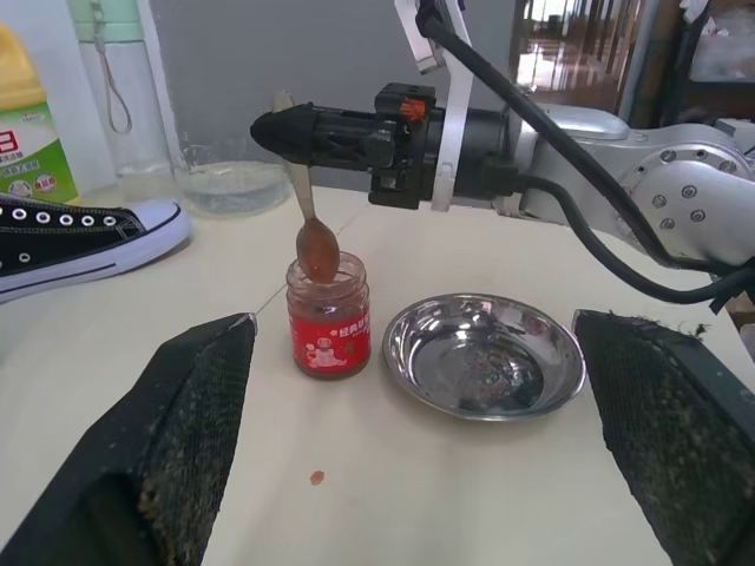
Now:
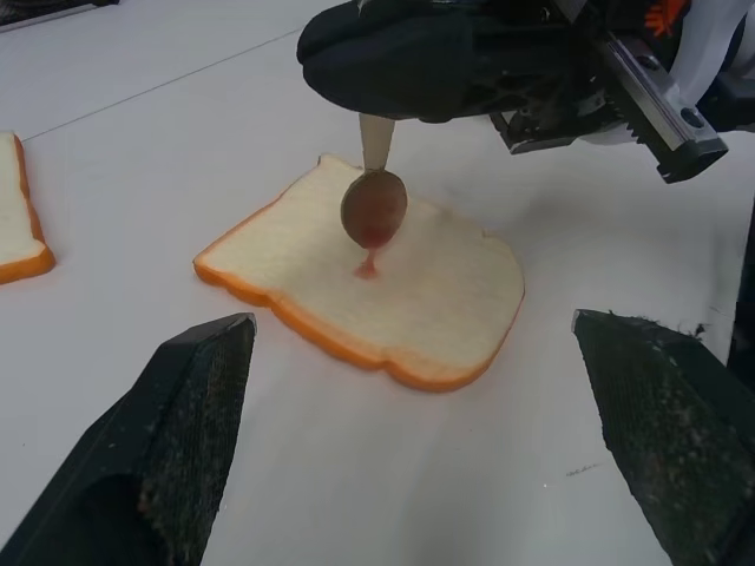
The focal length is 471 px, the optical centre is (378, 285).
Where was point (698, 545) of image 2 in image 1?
on the gripper
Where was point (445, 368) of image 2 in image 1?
out of view
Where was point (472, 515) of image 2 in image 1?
out of view
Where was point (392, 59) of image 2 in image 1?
moved
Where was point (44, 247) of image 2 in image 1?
out of view
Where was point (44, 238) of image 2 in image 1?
out of view
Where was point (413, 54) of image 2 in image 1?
moved
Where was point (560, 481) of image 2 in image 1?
out of view
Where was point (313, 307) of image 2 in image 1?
out of view
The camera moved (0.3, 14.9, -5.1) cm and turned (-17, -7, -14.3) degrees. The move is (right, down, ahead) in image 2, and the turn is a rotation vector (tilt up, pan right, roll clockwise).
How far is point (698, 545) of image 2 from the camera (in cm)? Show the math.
Same point in image 1: it moves with the camera, so can't triangulate
Estimated depth ≈ 6.5 cm
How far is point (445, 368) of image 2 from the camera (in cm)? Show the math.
Same point in image 1: out of view, so can't triangulate
Estimated depth ≈ 19.6 cm
